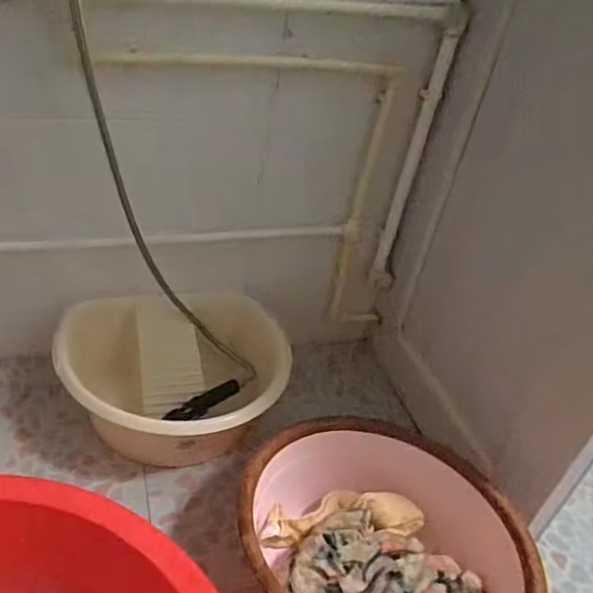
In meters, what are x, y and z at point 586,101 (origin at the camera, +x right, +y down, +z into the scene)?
(0.378, -0.263, 0.878)

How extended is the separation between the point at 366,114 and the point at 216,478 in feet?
2.337

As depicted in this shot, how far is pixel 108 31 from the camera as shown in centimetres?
88.6

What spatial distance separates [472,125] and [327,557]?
2.461 feet

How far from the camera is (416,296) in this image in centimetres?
122.9

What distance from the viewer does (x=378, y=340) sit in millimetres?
1315

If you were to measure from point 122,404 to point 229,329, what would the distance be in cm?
26.1

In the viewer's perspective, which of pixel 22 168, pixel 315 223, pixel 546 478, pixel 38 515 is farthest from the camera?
pixel 315 223

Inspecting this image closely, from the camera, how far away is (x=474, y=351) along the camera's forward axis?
113.3cm

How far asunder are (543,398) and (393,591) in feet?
1.349

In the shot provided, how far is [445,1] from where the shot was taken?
39.94 inches

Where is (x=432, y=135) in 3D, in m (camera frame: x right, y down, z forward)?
(0.233, -0.293, 1.120)

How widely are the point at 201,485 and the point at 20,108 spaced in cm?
71.8

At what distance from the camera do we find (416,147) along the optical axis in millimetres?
1143

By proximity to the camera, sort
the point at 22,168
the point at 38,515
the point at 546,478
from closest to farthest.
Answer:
the point at 38,515 < the point at 22,168 < the point at 546,478

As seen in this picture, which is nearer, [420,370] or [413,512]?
[413,512]

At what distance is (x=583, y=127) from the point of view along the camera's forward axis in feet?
2.901

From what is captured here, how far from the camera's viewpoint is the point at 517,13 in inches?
37.65

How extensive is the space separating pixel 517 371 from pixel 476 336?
0.100 meters

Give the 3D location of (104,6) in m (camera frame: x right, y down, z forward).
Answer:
(-0.309, -0.459, 0.864)

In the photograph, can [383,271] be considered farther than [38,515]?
Yes

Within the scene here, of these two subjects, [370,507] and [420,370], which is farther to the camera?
[420,370]

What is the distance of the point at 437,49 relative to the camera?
1045 mm
